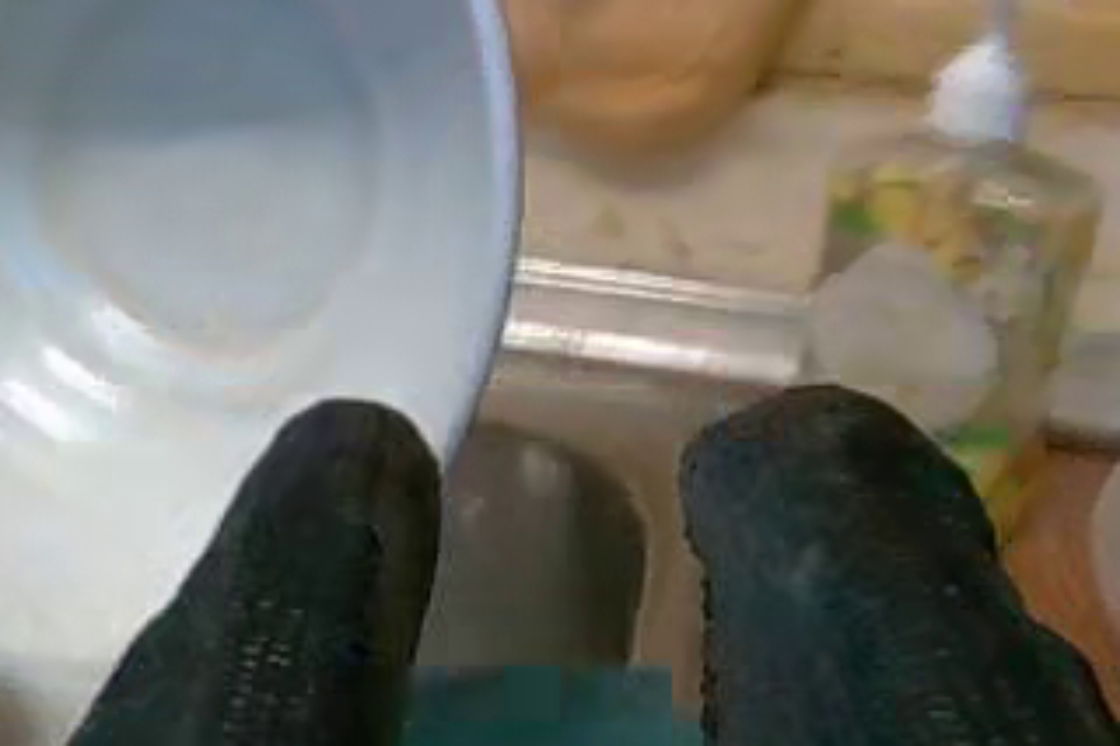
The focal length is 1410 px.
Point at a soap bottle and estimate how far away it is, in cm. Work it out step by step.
Position in the image: (936, 211)
Edge pixels: (831, 192), (1087, 264)
Size in pixels = √((1087 - 831)² + (264 - 192)²) = 266 px
True size ≈ 8.0 cm
Distance = focal length · true size / size in pixels = 1410 · 8.0 / 266 = 42.4 cm
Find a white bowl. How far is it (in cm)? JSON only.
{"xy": [85, 159], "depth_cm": 29.0}
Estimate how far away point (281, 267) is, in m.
0.28
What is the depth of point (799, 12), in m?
0.55
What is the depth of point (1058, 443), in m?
0.52
